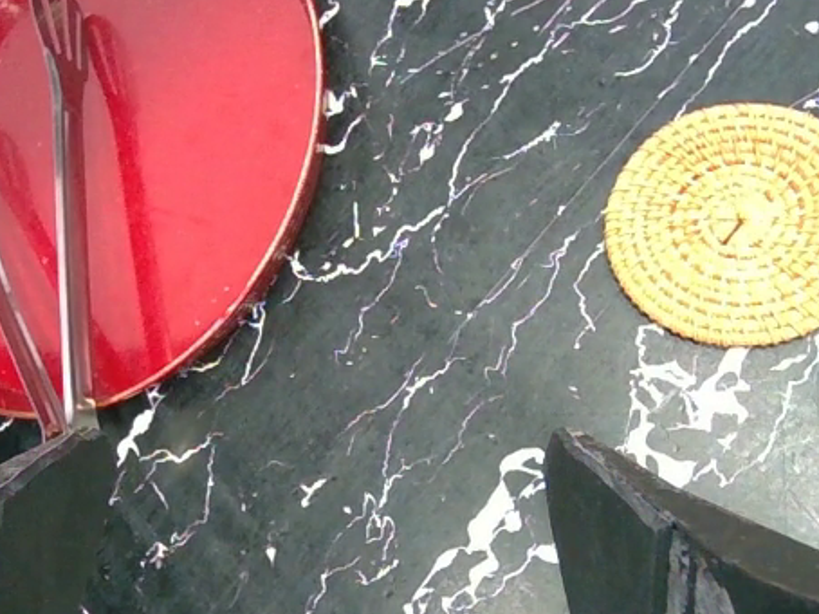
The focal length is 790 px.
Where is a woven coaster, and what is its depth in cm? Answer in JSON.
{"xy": [747, 204], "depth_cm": 30.0}
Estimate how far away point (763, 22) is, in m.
0.314
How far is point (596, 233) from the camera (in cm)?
32.6
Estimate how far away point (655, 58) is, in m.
0.328
